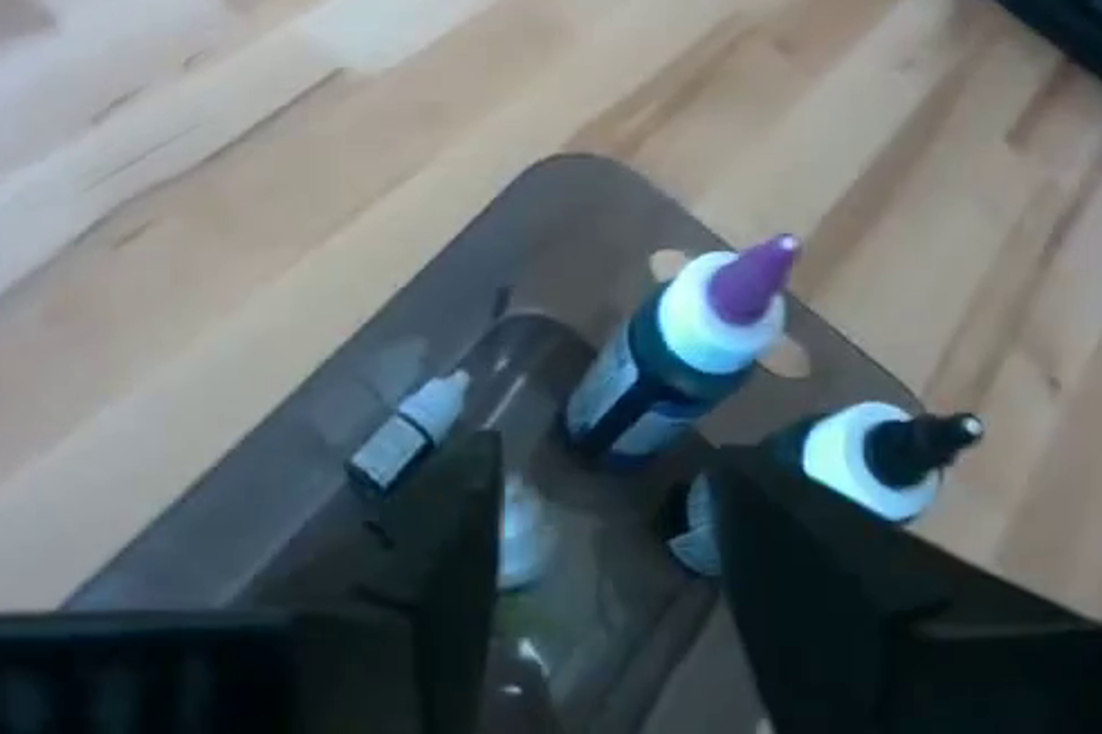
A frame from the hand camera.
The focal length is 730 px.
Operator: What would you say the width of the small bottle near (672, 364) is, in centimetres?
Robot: Around 3.3 cm.
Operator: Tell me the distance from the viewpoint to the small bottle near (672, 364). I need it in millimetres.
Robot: Around 193 mm.
